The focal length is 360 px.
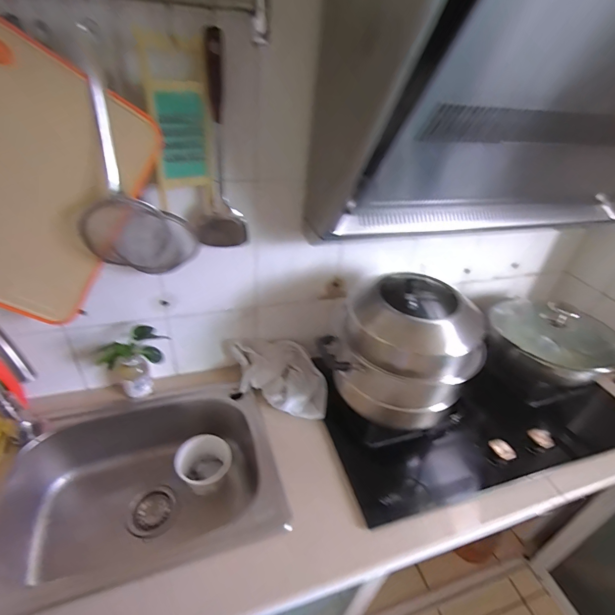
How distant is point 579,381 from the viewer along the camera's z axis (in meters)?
0.887

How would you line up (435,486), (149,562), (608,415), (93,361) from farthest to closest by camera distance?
(435,486) > (608,415) > (93,361) > (149,562)

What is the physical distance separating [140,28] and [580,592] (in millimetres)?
1898

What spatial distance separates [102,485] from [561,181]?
56.58 inches

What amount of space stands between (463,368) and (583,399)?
822mm

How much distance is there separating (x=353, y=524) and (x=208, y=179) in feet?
2.226

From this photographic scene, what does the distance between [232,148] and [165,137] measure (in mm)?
118

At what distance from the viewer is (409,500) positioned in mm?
879

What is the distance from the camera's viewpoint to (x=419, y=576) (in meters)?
1.296

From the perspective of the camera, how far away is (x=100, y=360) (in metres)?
0.783

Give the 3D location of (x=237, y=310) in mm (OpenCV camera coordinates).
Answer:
(-162, 8, 851)

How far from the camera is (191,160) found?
0.611 m

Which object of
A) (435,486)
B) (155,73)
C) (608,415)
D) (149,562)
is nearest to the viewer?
(155,73)

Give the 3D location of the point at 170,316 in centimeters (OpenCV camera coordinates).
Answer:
(-31.3, 2.1, 83.0)

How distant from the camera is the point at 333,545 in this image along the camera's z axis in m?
0.634

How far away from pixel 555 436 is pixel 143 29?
4.791 ft

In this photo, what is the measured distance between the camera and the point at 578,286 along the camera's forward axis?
1.162 meters

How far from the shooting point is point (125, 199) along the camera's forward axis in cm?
53.5

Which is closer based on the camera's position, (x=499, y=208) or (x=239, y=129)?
(x=239, y=129)

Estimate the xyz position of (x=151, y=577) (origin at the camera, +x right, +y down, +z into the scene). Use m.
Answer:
(-0.250, 0.432, 0.583)

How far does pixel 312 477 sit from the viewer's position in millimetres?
737

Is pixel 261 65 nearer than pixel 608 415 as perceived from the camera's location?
Yes

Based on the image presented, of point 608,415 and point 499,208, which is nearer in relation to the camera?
point 499,208
